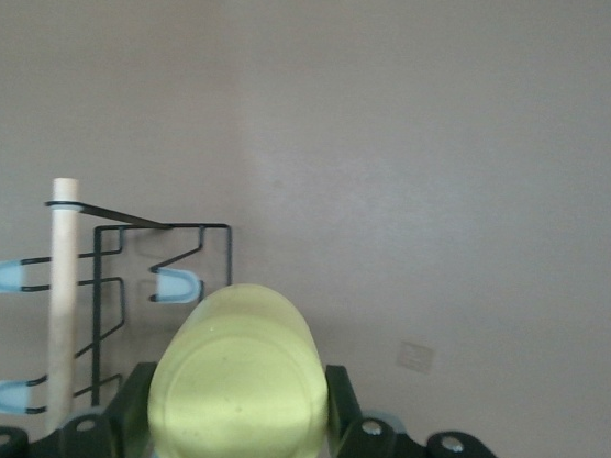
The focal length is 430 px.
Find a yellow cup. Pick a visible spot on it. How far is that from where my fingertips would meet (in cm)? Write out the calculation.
Where the fingertips would meet: pixel (244, 384), depth ≈ 16.4 cm
Yellow cup: pixel (239, 409), depth ≈ 12.9 cm
Forward = object depth - fingertip depth = 12.9 - 16.4 = -3.5 cm
Right of the fingertips ≈ 0.1 cm
Down from the fingertips ≈ -0.5 cm
Straight-line distance = √(forward² + right² + down²) = √((-3.5)² + 0.1² + (-0.5)²) = 3.5 cm
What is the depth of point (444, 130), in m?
0.391
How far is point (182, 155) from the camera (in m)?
0.413
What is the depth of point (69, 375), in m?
0.243
